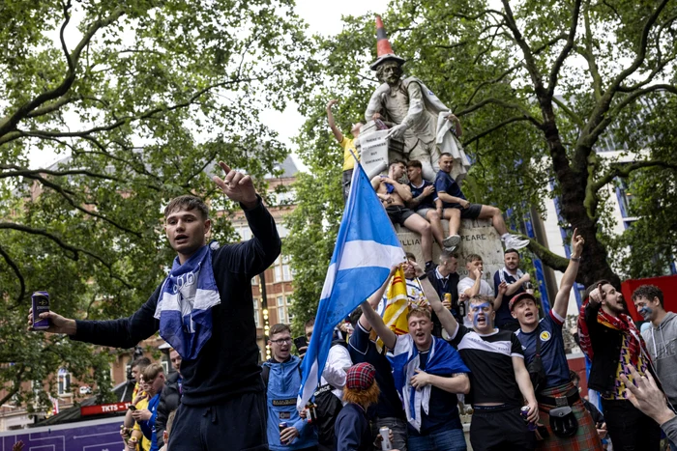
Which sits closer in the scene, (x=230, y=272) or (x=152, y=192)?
(x=230, y=272)

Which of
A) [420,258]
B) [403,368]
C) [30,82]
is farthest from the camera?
[30,82]

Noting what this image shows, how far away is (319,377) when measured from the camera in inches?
200

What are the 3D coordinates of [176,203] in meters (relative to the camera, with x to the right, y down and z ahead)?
(-0.86, -0.12, 3.96)

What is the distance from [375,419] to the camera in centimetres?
611

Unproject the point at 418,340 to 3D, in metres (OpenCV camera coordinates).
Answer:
(0.66, 0.95, 6.15)

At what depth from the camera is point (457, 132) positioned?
39.0ft

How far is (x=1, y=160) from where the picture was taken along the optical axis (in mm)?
20109

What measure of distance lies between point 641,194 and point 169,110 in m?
14.1

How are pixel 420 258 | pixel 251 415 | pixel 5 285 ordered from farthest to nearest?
1. pixel 5 285
2. pixel 420 258
3. pixel 251 415

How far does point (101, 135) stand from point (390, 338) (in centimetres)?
1558

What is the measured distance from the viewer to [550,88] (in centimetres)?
1822

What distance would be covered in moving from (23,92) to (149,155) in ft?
11.2

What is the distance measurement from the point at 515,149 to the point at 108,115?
1209cm

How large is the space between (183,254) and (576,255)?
375 cm

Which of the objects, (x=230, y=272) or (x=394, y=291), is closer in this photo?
(x=230, y=272)

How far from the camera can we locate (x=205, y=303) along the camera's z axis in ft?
12.2

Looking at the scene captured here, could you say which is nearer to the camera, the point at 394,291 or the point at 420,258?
the point at 394,291

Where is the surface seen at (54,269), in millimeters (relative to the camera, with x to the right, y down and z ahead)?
(-7982, 1251, 20953)

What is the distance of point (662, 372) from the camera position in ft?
23.6

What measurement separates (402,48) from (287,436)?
15.3 meters

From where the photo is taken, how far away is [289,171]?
6975cm

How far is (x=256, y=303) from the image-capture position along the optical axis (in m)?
59.1
